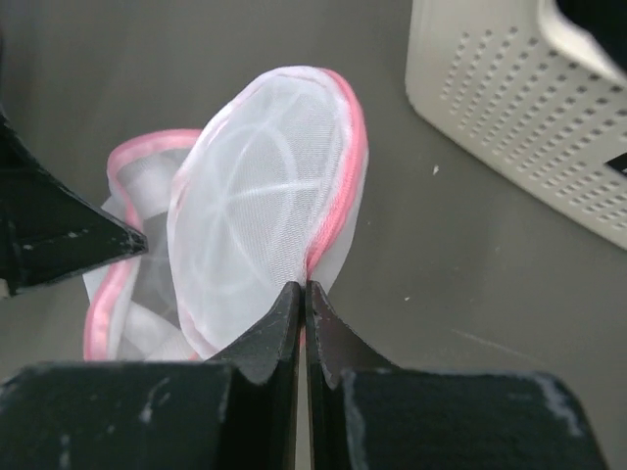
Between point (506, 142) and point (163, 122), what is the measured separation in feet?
0.94

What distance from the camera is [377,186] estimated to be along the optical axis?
316mm

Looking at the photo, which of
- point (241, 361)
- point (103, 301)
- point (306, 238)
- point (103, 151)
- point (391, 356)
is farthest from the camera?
point (103, 151)

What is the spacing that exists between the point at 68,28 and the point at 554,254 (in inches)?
19.46

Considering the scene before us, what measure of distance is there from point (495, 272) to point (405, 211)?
0.272ft

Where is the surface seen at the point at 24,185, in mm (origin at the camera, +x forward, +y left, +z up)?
(201, 153, 28)

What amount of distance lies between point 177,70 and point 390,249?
0.841 feet

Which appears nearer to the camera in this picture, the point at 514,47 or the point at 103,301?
the point at 514,47

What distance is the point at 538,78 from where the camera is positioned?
18.1cm

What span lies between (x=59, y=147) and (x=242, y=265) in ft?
0.94

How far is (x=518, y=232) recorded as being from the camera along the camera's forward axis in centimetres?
29.6

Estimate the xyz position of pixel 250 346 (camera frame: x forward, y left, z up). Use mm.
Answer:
(85, 14, -24)

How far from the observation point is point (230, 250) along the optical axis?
190 millimetres

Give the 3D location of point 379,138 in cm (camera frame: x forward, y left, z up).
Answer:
(32.3, -5.6, 8.4)

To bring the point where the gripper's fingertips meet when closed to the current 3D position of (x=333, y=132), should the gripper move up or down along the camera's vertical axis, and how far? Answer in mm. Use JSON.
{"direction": "up", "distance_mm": 66}

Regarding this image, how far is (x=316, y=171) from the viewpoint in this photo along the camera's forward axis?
0.549ft

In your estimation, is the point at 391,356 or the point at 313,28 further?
the point at 313,28

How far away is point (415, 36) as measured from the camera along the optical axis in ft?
0.79

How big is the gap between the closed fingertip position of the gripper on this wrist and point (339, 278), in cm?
15.9

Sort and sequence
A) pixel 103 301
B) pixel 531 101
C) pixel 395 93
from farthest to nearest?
pixel 395 93 > pixel 103 301 > pixel 531 101

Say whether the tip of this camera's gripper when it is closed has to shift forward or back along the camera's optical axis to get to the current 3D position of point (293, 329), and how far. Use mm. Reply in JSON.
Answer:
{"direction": "back", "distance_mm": 51}

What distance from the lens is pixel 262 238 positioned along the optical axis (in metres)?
0.18

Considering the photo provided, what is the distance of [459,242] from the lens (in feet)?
0.98

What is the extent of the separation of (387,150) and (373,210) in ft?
0.17

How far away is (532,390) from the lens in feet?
0.11

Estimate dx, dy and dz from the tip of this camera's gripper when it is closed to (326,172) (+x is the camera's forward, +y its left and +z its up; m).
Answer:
(0.015, -0.009, 0.048)

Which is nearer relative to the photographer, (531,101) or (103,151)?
(531,101)
